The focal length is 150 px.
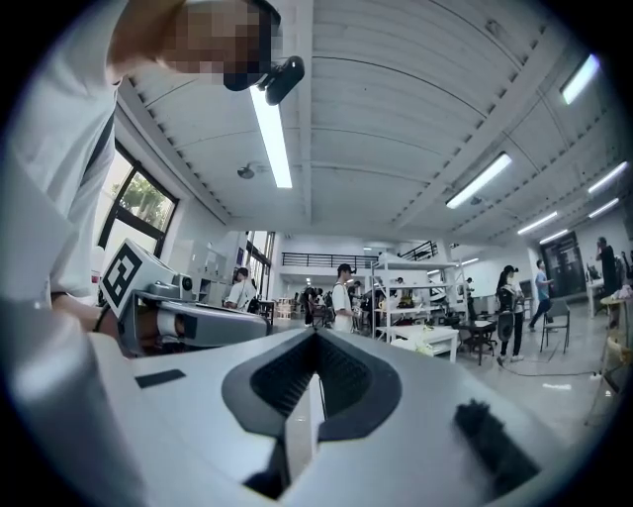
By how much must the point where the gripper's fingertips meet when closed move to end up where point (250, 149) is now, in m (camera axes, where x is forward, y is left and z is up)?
(1.493, 0.866, 1.399)

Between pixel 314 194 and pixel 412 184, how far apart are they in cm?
167.6

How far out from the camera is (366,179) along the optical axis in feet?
6.876

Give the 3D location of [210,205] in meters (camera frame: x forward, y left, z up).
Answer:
(2.405, 2.061, 0.908)

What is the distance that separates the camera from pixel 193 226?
2.132 meters

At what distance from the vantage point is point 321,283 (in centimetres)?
516.0

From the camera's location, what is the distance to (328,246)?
5.131 m

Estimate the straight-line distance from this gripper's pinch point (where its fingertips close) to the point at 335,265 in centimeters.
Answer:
491.3

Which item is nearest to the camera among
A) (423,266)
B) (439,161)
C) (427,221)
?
(439,161)

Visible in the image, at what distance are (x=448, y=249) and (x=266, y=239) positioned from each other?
18.168ft

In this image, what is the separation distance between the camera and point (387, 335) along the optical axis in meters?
2.167

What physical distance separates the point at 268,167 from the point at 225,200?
136.0 cm

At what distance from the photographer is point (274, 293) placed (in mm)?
4740

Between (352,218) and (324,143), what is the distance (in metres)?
1.875

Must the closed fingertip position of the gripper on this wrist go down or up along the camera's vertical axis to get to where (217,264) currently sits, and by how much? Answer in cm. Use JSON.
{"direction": "down", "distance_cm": 15.1}

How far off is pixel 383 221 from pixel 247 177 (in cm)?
287.9

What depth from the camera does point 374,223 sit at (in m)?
3.284

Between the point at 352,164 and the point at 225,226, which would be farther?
the point at 225,226

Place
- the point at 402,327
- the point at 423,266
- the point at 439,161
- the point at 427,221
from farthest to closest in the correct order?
the point at 427,221 > the point at 423,266 > the point at 402,327 > the point at 439,161

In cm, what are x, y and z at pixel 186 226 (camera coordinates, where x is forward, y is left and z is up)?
(196.5, 217.5, 44.3)

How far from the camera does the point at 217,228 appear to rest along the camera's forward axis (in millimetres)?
2840

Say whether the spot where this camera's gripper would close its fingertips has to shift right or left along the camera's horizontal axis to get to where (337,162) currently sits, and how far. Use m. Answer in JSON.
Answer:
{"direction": "right", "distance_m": 0.261}

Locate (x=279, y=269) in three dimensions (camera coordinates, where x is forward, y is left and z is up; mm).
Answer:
(5030, 1344, -580)

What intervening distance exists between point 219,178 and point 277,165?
1352 mm

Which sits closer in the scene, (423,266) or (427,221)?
(423,266)

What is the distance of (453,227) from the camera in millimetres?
3165

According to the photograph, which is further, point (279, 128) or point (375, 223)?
point (375, 223)
